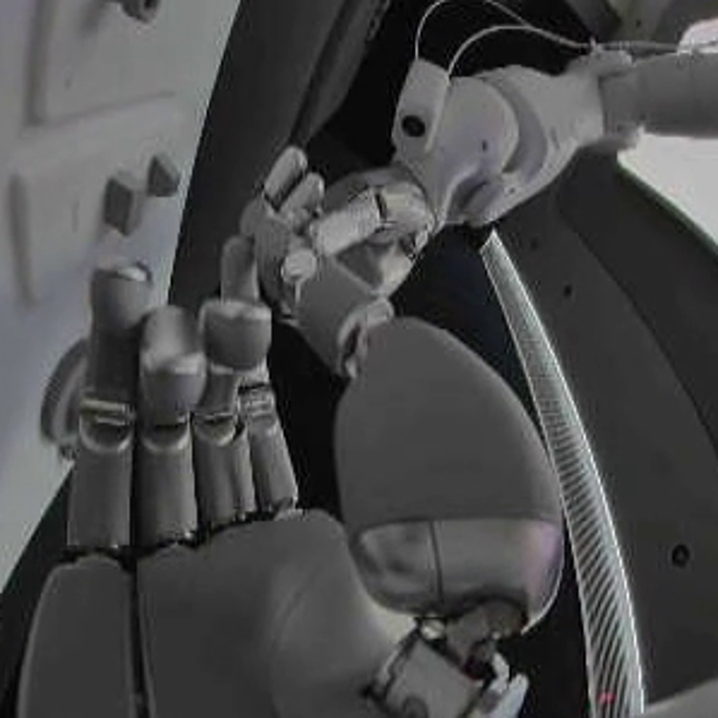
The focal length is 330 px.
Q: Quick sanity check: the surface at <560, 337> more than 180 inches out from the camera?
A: no
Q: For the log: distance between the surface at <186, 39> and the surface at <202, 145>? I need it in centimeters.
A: ~11.7 centimeters
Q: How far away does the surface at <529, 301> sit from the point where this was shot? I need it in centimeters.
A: ~227.7 centimeters
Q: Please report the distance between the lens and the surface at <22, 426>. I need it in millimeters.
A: ~110 millimeters
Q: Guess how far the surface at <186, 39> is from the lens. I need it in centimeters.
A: ~12.0 centimeters
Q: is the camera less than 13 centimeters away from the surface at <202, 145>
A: no
